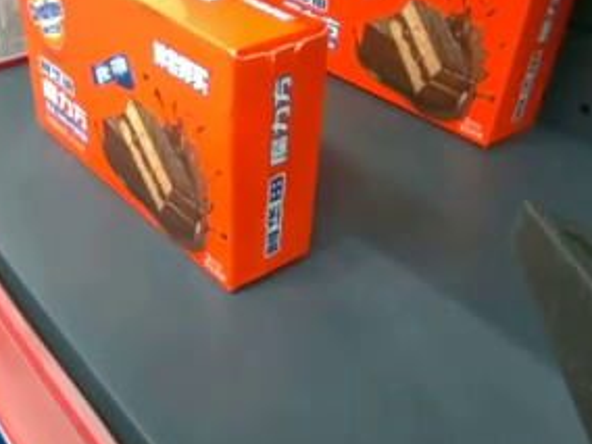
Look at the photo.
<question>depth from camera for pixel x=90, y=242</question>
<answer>28.4 cm.</answer>
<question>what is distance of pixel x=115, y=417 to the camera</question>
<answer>22.1 cm.</answer>
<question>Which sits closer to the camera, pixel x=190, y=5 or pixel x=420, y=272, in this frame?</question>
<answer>Pixel x=190, y=5.</answer>
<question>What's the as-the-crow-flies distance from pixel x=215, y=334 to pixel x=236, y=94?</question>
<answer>8.9 cm.</answer>
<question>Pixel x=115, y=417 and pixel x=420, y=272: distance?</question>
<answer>13.9 cm.</answer>
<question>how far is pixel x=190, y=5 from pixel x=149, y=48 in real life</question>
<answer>2.3 cm.</answer>
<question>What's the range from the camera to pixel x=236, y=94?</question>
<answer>22.6 cm.</answer>
